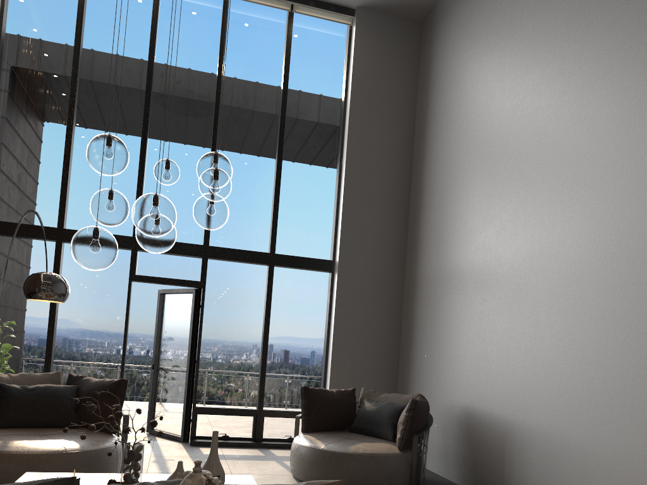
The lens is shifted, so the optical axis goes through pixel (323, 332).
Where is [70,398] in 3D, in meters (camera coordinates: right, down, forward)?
(-2.30, 0.60, 5.04)

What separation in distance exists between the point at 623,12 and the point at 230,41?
16.2ft

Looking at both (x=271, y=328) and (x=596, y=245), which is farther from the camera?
(x=271, y=328)

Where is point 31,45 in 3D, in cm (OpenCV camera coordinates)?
(-351, -345, 666)

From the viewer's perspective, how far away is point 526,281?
16.0 feet

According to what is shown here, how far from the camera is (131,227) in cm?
691

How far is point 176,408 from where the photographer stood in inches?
284

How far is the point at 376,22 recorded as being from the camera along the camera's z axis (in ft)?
24.7

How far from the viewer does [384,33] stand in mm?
7545

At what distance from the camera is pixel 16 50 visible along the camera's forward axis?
6.61 metres

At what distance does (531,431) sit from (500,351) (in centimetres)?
85

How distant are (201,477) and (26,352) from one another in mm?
6247

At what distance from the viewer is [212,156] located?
10.9 ft

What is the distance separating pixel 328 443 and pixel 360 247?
3.08 meters

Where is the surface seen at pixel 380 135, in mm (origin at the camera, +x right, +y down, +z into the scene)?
(767, -2674, 7501)

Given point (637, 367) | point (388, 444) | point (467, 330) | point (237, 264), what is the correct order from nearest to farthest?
point (637, 367), point (388, 444), point (467, 330), point (237, 264)

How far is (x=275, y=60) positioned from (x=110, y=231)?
318 centimetres

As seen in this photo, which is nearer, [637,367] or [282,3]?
[637,367]

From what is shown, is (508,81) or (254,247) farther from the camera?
(254,247)

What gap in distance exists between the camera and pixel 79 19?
670 cm

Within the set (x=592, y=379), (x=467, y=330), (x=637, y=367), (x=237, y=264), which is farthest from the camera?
(x=237, y=264)

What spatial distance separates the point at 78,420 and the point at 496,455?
388 cm

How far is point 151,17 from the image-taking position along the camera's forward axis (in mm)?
6920
